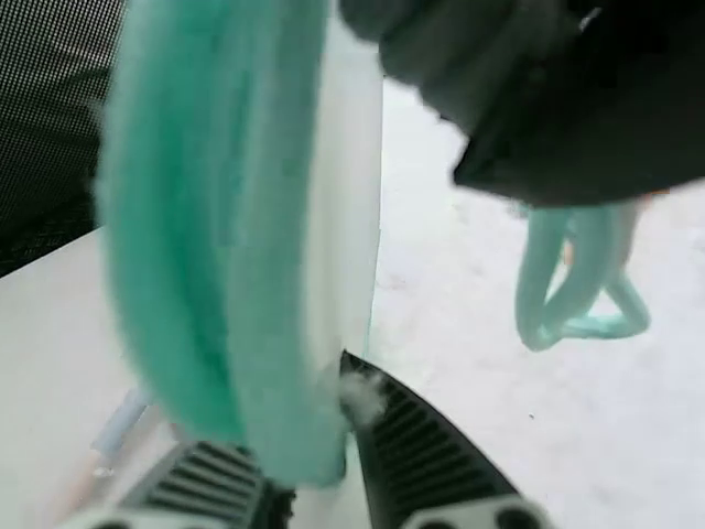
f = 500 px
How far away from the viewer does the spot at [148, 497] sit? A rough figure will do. I'd say 8 cm.
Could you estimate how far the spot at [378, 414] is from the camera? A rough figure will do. Its depth is about 10 cm.
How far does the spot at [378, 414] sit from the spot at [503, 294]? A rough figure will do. Approximately 22 cm.
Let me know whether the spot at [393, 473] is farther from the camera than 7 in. No.
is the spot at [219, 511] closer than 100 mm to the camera Yes.
